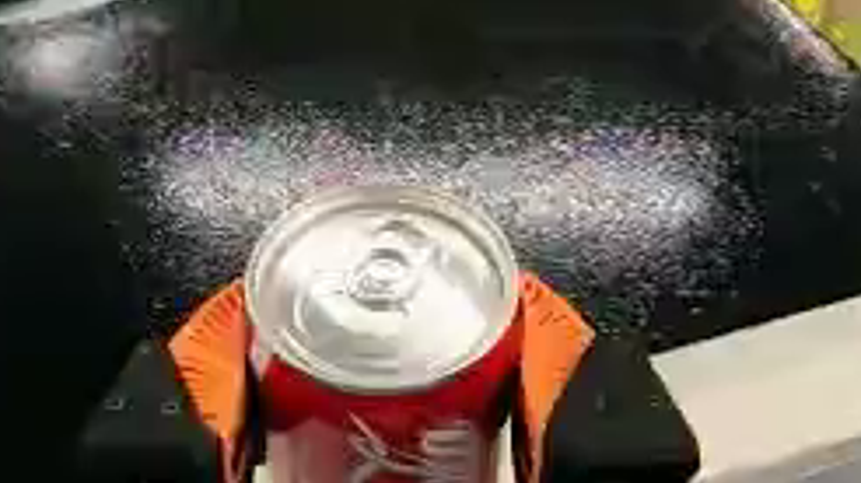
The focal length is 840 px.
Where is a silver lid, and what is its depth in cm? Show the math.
Pixel: (379, 288)
Edge pixels: (246, 290), (516, 290)
Span in the image = 516 − 246 = 270 px
Real span ≈ 5.5 cm
Distance from the camera = focal length × real span ÷ span in the image = 840 × 5.5 ÷ 270 = 17.1 cm
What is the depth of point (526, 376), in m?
0.158
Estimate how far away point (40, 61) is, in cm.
49.1
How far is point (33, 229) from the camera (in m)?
0.395
